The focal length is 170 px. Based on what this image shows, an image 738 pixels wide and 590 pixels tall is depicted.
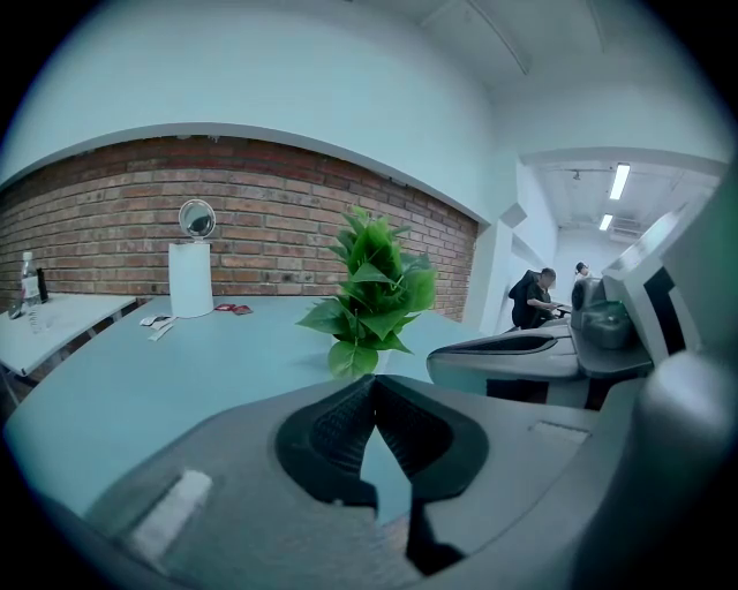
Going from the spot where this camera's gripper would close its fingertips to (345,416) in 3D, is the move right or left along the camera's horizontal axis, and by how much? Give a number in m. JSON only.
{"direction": "left", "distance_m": 0.020}

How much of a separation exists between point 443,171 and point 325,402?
1206 millimetres

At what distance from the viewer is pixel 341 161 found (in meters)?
0.709

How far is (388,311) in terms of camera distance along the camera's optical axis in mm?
206

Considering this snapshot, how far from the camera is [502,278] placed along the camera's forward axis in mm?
1450

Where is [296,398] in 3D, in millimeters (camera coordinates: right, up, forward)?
(-36, -52, 74)

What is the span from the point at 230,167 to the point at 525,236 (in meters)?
2.805

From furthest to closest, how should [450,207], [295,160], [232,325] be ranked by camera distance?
[450,207] > [295,160] > [232,325]

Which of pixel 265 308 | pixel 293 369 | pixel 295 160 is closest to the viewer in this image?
pixel 293 369

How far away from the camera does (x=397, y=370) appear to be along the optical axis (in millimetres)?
324

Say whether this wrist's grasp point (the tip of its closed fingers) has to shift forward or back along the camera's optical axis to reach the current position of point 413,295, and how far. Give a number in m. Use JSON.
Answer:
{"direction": "forward", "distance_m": 0.092}

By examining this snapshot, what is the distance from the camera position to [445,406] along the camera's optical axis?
6.5 cm

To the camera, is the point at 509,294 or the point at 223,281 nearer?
the point at 223,281

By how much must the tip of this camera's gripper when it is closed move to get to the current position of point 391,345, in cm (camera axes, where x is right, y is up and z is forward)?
(1.8, -1.3, 10.1)

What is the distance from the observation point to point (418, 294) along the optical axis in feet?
0.661

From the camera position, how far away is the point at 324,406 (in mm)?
68

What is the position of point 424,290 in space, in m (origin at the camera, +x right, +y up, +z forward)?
(0.065, 0.002, 0.202)

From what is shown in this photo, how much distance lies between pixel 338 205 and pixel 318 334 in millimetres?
614

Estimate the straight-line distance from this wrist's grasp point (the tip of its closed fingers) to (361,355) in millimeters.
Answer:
94

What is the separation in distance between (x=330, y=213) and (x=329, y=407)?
81.9 centimetres

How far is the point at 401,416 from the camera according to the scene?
7.9 cm

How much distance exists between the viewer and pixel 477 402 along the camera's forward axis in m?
0.063

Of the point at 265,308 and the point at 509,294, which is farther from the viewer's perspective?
the point at 509,294

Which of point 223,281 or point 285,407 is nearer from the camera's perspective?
point 285,407

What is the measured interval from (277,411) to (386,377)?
0.063 meters

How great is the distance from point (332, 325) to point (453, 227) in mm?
1300

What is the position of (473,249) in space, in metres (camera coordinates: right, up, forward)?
(0.916, 0.384, 1.400)
